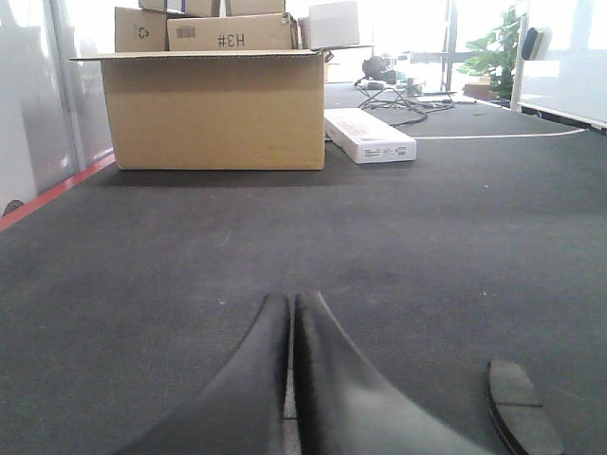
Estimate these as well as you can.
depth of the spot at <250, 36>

About 954 mm from the camera.

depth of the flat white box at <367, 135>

About 1138 mm from the camera.

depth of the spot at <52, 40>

About 1013 mm from the camera.

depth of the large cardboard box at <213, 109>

About 979 mm from the camera.

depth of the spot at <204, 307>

About 488 mm from the camera.

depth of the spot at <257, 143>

About 998 mm from the camera.

